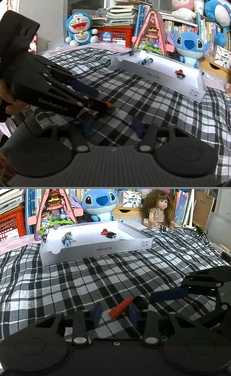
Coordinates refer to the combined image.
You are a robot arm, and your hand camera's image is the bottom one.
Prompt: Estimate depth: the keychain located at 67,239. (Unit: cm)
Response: 32.0 cm

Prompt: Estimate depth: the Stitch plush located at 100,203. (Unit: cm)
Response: 38.9 cm

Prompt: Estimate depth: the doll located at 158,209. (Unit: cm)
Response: 53.5 cm

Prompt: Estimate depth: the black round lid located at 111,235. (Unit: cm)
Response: 37.7 cm

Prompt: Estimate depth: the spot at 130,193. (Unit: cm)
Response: 51.8 cm

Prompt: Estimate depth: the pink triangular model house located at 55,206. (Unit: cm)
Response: 34.1 cm

